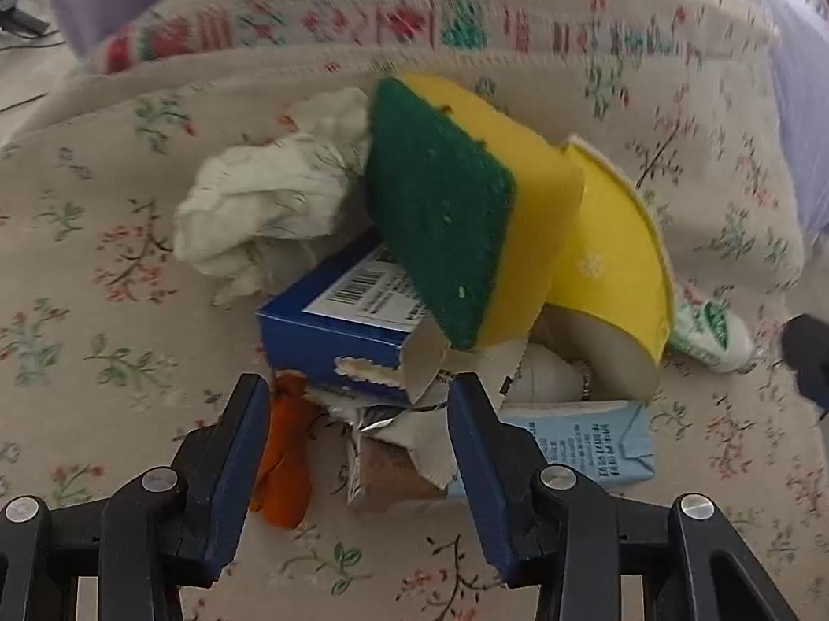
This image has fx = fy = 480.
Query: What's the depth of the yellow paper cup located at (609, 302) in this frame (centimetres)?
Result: 15.7 centimetres
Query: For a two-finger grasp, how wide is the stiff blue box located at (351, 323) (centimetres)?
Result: 4.5 centimetres
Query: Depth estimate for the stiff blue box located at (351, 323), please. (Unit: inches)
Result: 5.8 inches
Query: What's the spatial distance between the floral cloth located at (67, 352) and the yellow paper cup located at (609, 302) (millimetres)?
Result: 230 millimetres
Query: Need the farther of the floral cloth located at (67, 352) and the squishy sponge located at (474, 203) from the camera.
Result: the floral cloth
